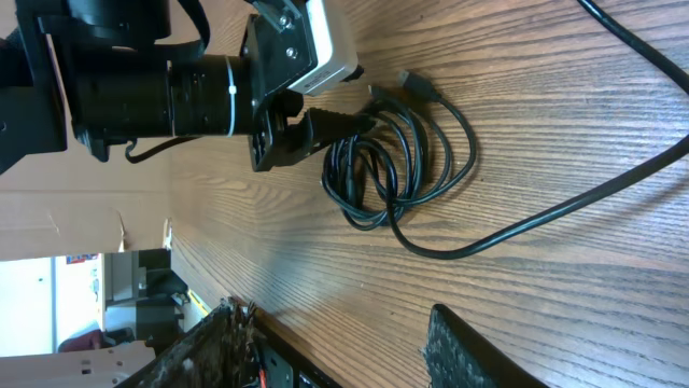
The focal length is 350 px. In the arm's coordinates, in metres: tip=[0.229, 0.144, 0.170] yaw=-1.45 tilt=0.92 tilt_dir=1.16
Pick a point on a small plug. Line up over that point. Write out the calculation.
Small plug: at (415, 84)
Going straight down, the gripper lands at: (562, 247)
Offset right in the image ≈ -0.105 m
Offset up in the image ≈ 0.121 m
Image right, in the arm's axes = (cos(yaw), sin(yaw)) = (cos(-1.45), sin(-1.45)) = (0.121, -0.993)
Image up, in the arm's axes = (-sin(yaw), cos(yaw)) = (0.993, 0.121)
Move = offset right × image right + offset up × image up = -0.105 × (0.121, -0.993) + 0.121 × (0.993, 0.121) = (0.107, 0.119) m
Target = tip + move = (0.229, 0.144) + (0.107, 0.119) = (0.336, 0.263) m
Distance to move = √(0.107² + 0.119²) = 0.160 m
Lined up before moving (within 0.02 m)? 0.160 ≥ 0.02, so no
